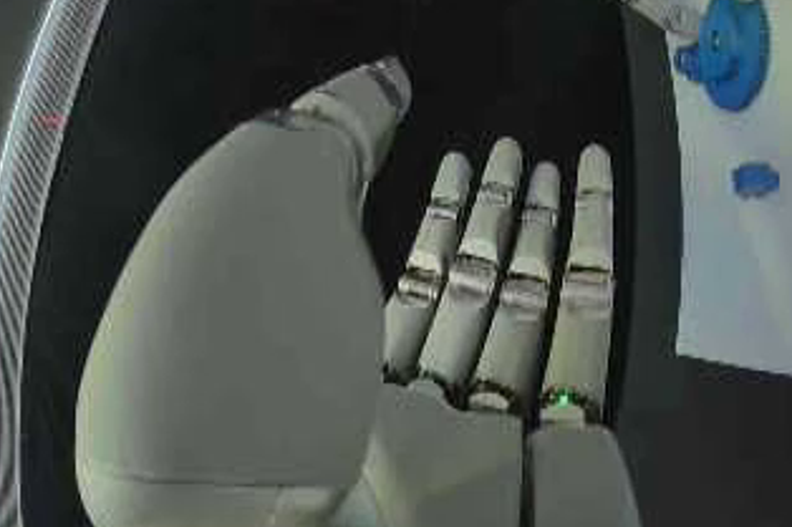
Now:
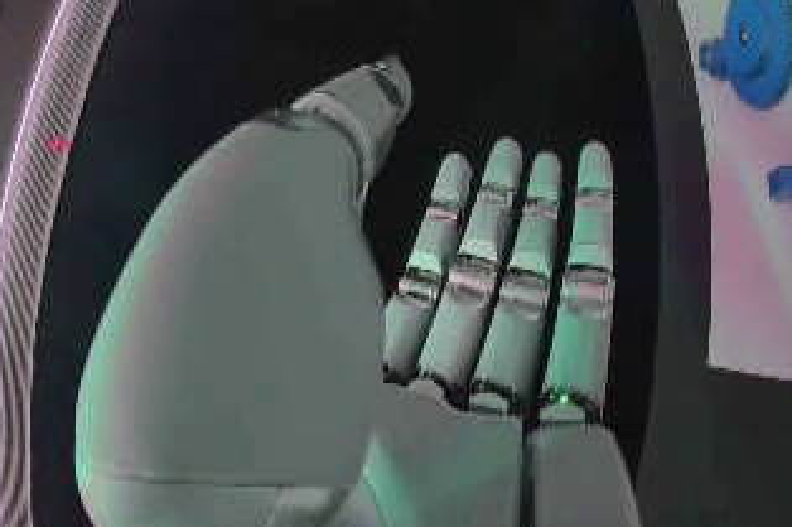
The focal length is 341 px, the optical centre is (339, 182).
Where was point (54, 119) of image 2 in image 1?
[50, 95]
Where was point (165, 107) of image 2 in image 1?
[162, 87]
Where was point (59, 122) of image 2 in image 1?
[55, 98]
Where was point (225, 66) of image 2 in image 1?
[223, 50]
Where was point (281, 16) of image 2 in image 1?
[279, 3]
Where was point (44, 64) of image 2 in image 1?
[41, 40]
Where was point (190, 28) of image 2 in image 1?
[189, 11]
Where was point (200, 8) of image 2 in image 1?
out of view
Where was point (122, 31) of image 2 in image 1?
[120, 10]
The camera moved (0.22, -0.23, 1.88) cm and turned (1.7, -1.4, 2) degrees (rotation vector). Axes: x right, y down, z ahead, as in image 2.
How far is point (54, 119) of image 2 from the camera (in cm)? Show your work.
Match in image 1: (50, 95)
Lens distortion: too large to triangulate
Depth by eye ≈ 119.6 cm
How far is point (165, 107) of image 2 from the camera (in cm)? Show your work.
Match in image 1: (162, 87)
Lens distortion: too large to triangulate
Depth by eye ≈ 100.1 cm
